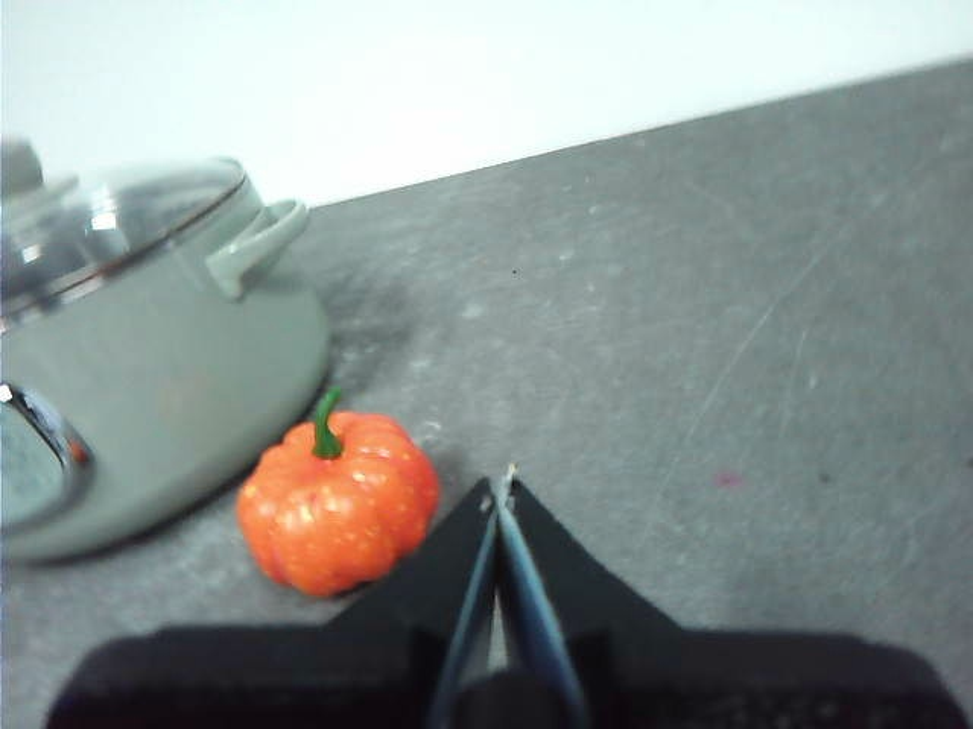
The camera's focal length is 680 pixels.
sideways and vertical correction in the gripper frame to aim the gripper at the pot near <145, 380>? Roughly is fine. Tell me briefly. It's 7in left and 2in down.
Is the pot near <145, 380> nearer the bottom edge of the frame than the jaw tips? No.
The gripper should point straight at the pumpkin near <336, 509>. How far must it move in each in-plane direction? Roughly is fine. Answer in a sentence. To point right at the pumpkin near <336, 509>, I need to shift 3in left and 3in down.
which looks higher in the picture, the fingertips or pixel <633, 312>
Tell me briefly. Pixel <633, 312> is higher in the picture.
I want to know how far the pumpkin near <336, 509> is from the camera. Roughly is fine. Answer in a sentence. Relative to the camera, the pumpkin near <336, 509> sits at a depth of 11in.
